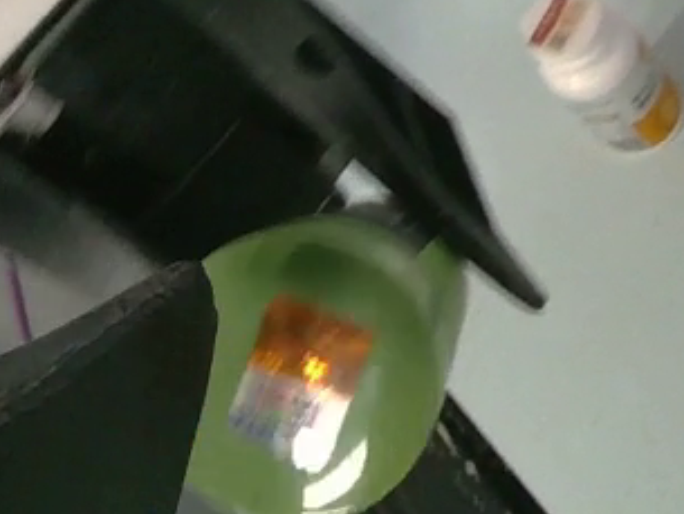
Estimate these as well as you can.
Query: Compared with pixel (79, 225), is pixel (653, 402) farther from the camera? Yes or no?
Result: yes
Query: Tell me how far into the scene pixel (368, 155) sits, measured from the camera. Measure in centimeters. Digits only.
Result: 23.1
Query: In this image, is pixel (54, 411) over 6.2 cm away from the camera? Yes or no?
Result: yes
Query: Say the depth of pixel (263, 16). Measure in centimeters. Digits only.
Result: 22.6
